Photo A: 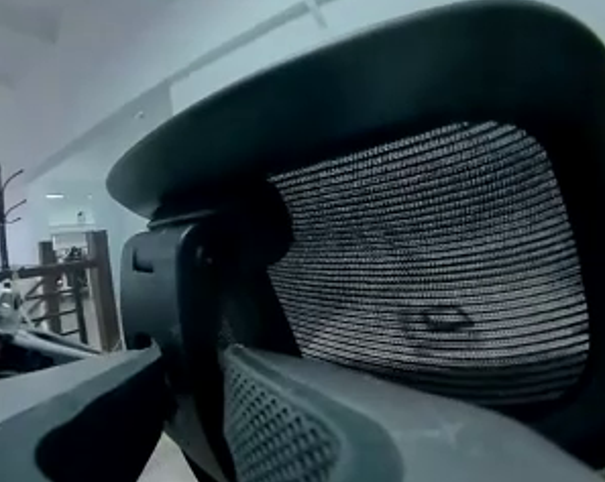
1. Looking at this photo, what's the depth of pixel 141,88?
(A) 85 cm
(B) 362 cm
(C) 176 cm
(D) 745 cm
(C) 176 cm
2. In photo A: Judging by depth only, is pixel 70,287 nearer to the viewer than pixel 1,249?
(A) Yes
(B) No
(B) No
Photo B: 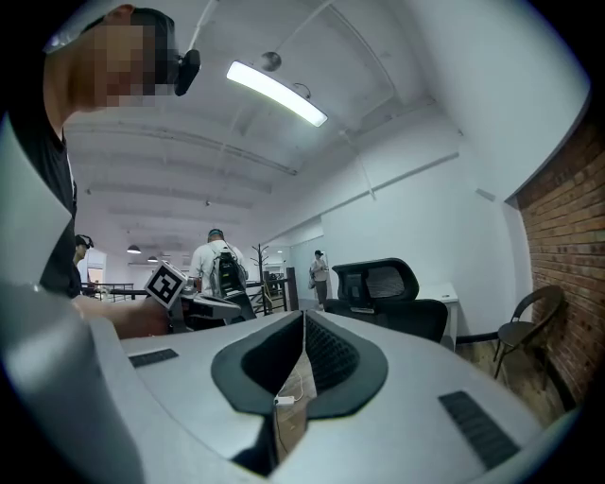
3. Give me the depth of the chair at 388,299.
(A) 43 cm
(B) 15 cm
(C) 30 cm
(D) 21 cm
(A) 43 cm
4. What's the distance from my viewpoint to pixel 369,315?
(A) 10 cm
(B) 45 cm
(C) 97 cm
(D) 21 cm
(B) 45 cm
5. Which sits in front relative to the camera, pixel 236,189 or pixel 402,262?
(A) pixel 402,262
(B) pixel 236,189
(A) pixel 402,262
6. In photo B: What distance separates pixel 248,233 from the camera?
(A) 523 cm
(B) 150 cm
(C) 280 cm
(A) 523 cm
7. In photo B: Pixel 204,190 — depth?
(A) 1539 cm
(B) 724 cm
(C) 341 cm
(C) 341 cm
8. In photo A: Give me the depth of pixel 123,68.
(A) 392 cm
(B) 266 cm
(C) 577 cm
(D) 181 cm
(D) 181 cm
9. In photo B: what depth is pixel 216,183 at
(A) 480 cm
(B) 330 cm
(B) 330 cm
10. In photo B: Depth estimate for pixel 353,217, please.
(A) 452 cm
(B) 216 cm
(B) 216 cm
